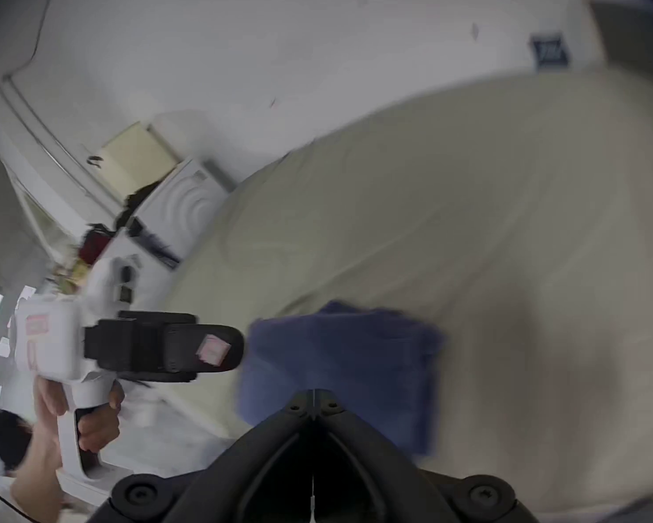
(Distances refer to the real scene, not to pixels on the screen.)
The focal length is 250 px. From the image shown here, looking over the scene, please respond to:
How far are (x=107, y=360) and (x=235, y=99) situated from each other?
1.418m

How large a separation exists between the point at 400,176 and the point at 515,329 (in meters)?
0.355

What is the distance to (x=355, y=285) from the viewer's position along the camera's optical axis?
0.336m

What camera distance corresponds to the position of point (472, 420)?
154mm

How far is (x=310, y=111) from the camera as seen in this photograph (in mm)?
1098

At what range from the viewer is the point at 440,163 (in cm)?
41.4

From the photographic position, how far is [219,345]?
0.426ft

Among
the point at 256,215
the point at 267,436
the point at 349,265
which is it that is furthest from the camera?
the point at 256,215

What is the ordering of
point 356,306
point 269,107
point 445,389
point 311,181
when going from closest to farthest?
1. point 445,389
2. point 356,306
3. point 311,181
4. point 269,107

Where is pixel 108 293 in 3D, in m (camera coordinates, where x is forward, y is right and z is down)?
(0.136, -0.159, 0.019)

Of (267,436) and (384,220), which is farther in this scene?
(384,220)

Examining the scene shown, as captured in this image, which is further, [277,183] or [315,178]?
[277,183]

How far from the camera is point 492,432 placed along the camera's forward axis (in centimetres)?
13.7

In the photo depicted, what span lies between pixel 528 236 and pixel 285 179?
31.20 inches

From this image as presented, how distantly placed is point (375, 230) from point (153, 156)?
1653mm

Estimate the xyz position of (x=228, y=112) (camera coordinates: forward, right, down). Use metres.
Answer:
(1.188, -0.534, -0.850)

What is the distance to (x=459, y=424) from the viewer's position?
15.8 cm

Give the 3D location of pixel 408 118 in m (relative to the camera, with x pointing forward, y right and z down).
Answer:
(0.663, 0.251, -0.435)

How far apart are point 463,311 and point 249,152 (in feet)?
4.853

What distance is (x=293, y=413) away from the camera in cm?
8.1

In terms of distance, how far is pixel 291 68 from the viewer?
937 mm

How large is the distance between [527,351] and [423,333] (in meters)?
0.102

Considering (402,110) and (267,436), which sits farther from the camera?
(402,110)
